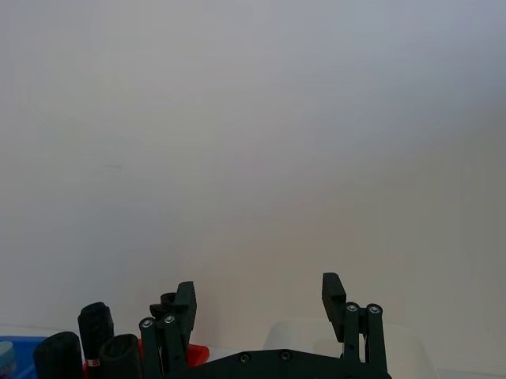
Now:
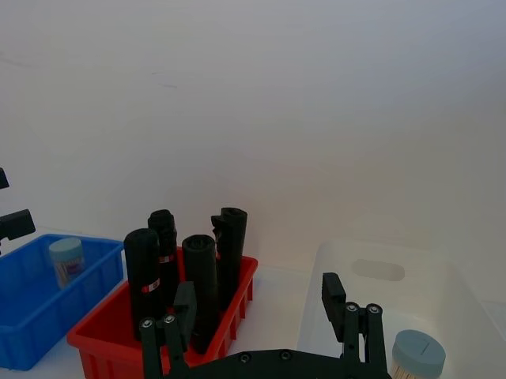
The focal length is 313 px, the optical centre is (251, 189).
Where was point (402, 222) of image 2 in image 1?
[363, 289]
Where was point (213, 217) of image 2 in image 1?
[151, 306]
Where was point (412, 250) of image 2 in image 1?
hidden
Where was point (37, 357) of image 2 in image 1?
out of view
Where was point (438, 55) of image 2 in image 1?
[366, 119]
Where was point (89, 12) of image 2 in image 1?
[33, 103]
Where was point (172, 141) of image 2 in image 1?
[120, 222]
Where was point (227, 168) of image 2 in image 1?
[176, 245]
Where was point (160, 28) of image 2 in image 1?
[100, 112]
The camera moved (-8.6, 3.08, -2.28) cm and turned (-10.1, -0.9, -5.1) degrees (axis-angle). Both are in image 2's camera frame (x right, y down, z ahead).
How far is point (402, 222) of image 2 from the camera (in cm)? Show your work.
Same point in image 1: (363, 289)
Lens distortion: small
Without the rotation = (363, 289) rotated by (10.1, 0.9, 5.1) degrees = (357, 241)
Parallax in x = 357 − 402 = -45 px
Pixels from centre = 357 − 251 = 106 px
Depth = (focal length × move right − pixels from centre × move ahead) ÷ parallax = (313 × (-8.6) − 106 × (-2.28)) ÷ (-45) = (-2691.8 − (-241.68)) ÷ (-45) = -2450.12 ÷ (-45) = 54.4 cm
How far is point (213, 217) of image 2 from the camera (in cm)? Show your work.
Same point in image 1: (151, 306)
Lens distortion: small
Without the rotation = (151, 306) rotated by (10.1, 0.9, 5.1) degrees = (154, 238)
Parallax in x = 154 − 213 = -59 px
Pixels from centre = 154 − 251 = -97 px
Depth = (focal length × move right − pixels from centre × move ahead) ÷ parallax = (313 × (-8.6) − (-97) × (-2.28)) ÷ (-59) = (-2691.8 − 221.16) ÷ (-59) = -2912.96 ÷ (-59) = 49.4 cm
